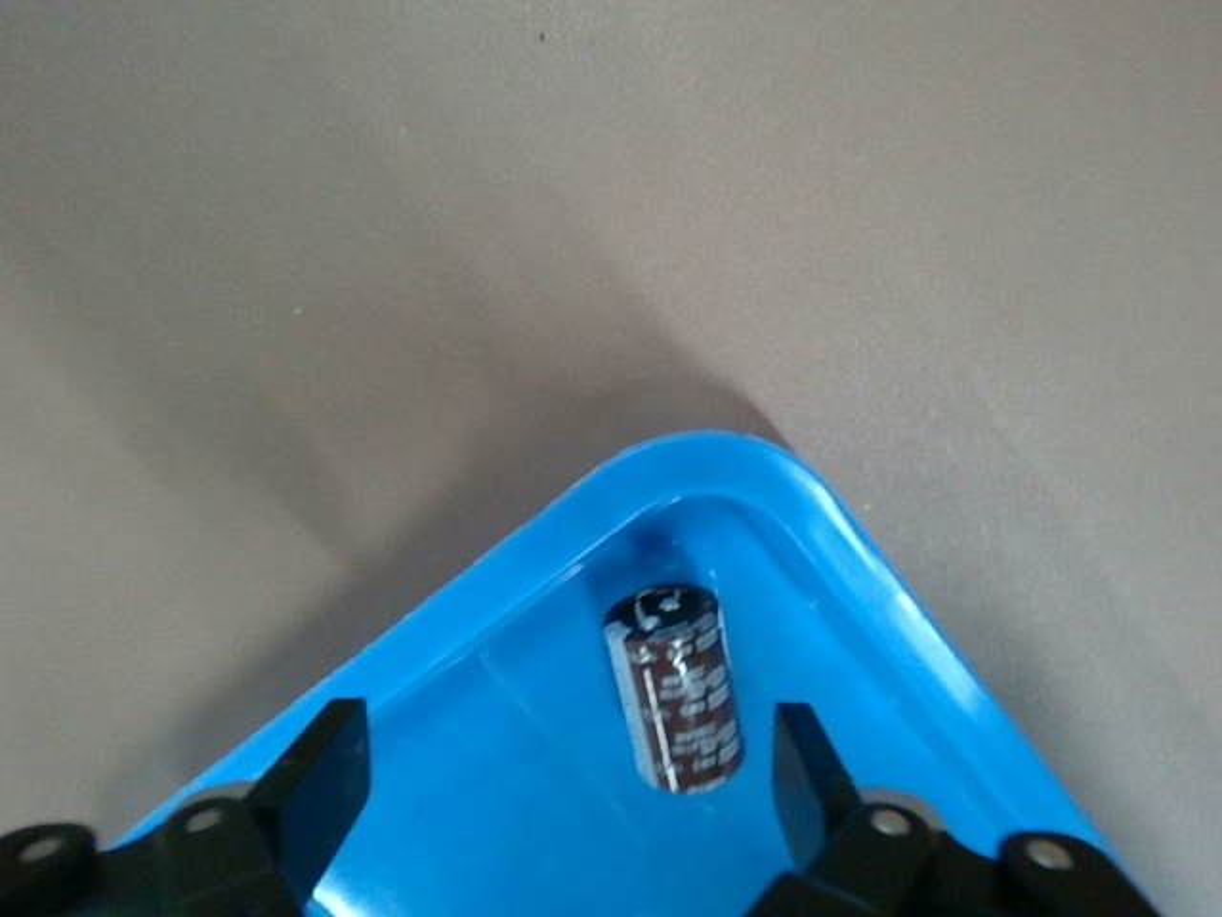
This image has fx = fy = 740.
Input: What's the biggest dimension of the dark brown cylindrical electrolytic capacitor at (663,631)? Report lengths in metres. Leave out the unit.
Output: 0.051
Input: the dark brown cylindrical electrolytic capacitor at (663,631) how wide
Report lengths in metres. Leave out the unit.
Output: 0.027
